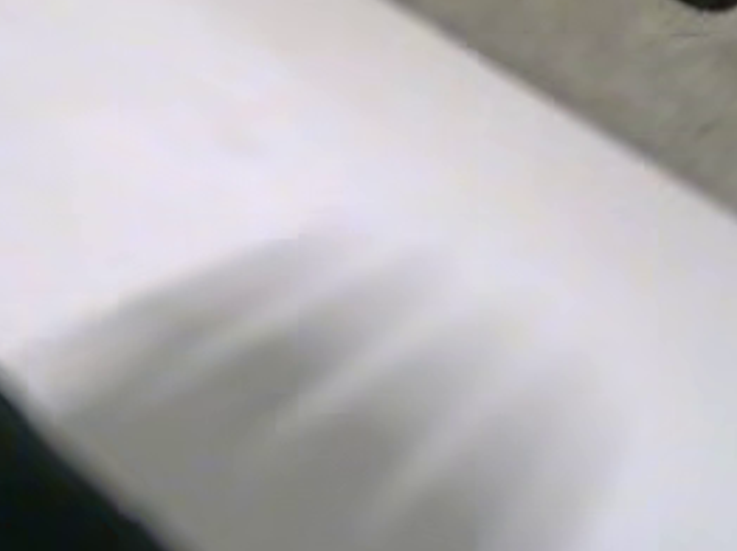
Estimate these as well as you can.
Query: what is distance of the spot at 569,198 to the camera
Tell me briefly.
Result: The z-distance from the camera to the spot at 569,198 is 0.459 m.
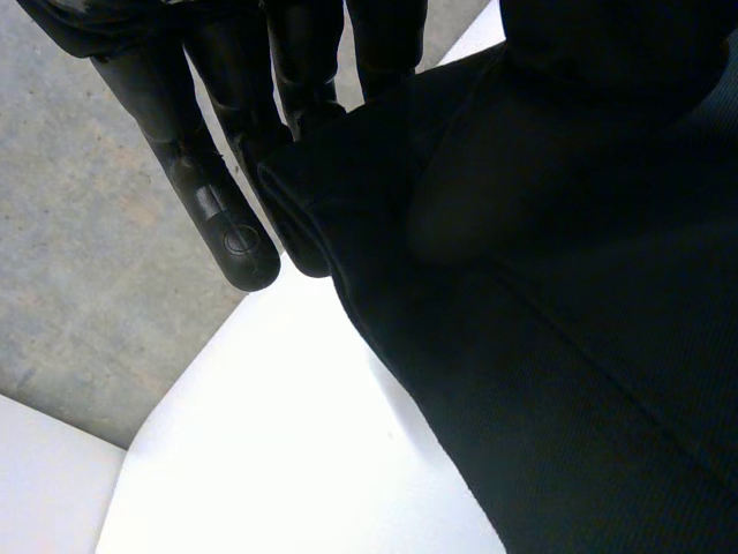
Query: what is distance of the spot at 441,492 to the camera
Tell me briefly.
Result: The z-distance from the camera to the spot at 441,492 is 0.167 m.
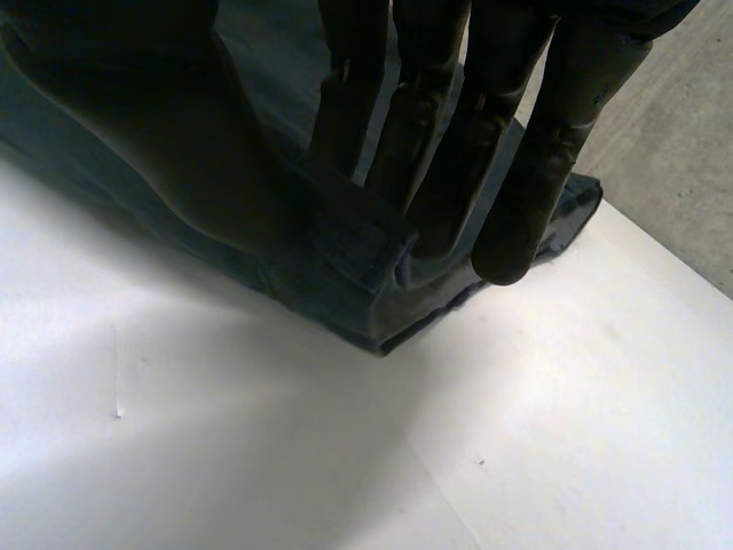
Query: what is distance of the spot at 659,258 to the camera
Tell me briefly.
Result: The z-distance from the camera to the spot at 659,258 is 0.503 m.
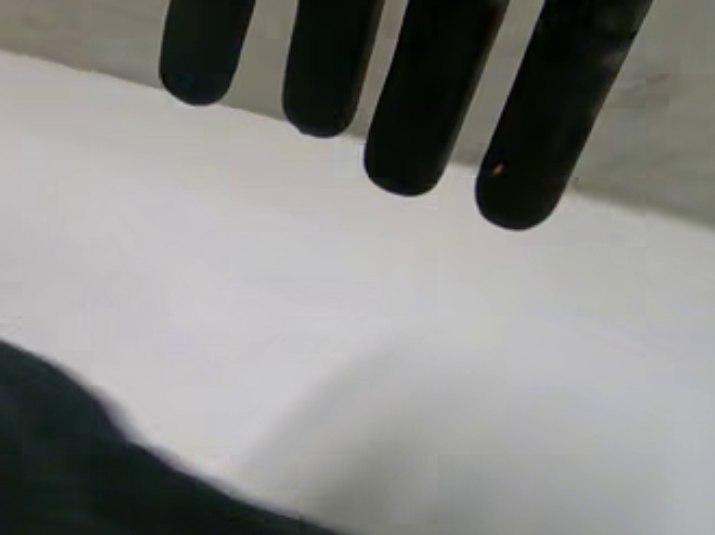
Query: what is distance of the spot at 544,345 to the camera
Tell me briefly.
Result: The z-distance from the camera to the spot at 544,345 is 0.413 m.
